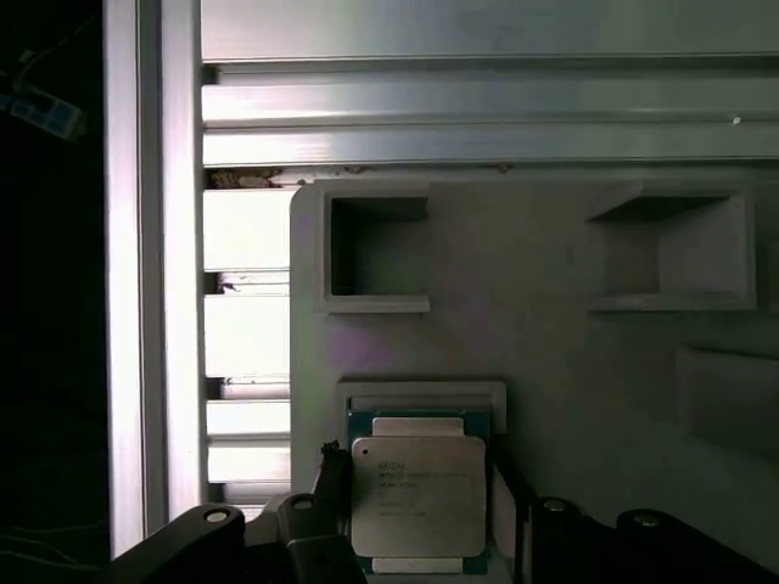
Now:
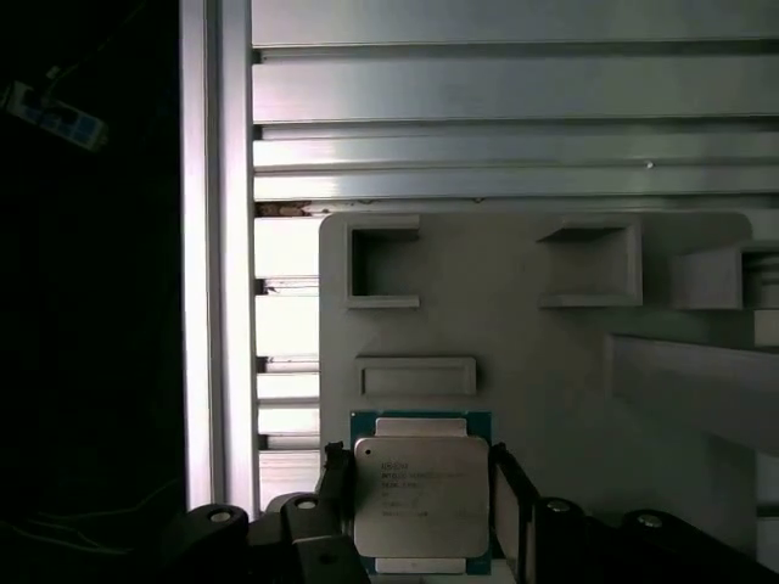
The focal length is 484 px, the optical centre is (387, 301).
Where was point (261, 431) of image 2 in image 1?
[211, 478]
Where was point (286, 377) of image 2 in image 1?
[246, 406]
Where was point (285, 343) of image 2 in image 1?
[246, 361]
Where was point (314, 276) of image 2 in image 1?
[284, 269]
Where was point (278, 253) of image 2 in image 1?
[235, 238]
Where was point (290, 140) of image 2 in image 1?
[252, 86]
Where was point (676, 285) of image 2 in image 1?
[776, 281]
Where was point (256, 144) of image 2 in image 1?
[206, 90]
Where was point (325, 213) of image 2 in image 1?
[301, 184]
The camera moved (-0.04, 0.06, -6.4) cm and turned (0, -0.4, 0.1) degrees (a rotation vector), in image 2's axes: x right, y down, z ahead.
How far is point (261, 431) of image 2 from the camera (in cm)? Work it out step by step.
Match in image 1: (211, 478)
Lens distortion: small
With the camera's turn undone = (211, 478) rotated by (0, 0.4, -0.1) degrees = (215, 478)
Shift in y = 478 - 431 = 47 px
Pixels from centre = 478 - 301 = 177 px
Depth = (focal length * move down - pixels from centre * move ahead) / shift = (484 * 0.06 - 177 * (-6.4)) / 47 = (29.04 - (-1132.8)) / 47 = 1161.84 / 47 = 24.7 cm
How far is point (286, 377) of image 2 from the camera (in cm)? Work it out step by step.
Match in image 1: (246, 406)
Lens distortion: small
With the camera's turn undone = (246, 406) rotated by (0, 0.4, -0.1) degrees = (250, 406)
Shift in x = 250 - 286 = -36 px
Pixels from centre = 250 - 387 = -137 px
Depth = (focal length * move right - pixels from centre * move ahead) / shift = (484 * (-0.04) - (-137) * (-6.4)) / (-36) = (-19.36 - 876.8) / (-36) = -896.16 / (-36) = 24.9 cm
